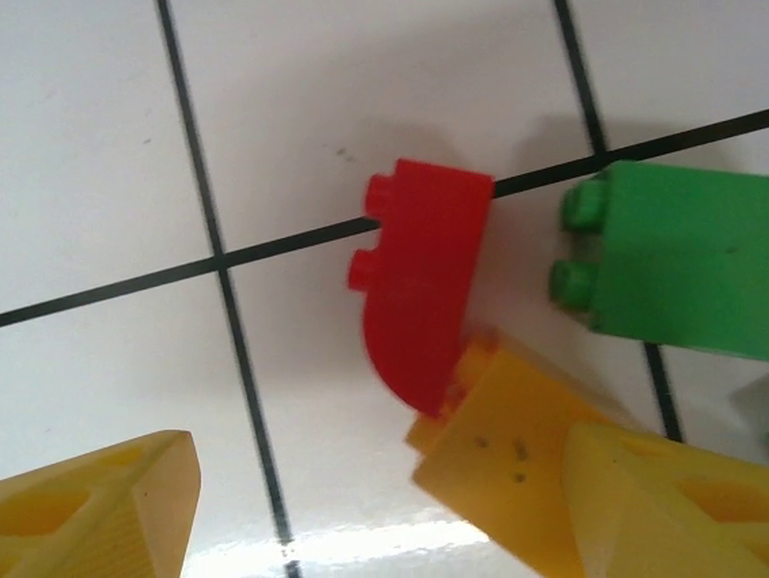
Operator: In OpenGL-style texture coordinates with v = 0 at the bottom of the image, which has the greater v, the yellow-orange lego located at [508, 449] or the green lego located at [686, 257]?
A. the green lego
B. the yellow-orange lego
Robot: A
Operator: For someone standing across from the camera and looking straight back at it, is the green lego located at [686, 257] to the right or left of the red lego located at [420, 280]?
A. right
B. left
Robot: B
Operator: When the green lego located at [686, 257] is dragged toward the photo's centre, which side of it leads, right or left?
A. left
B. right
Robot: A
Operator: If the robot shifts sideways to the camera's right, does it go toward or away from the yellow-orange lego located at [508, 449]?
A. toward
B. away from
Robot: A
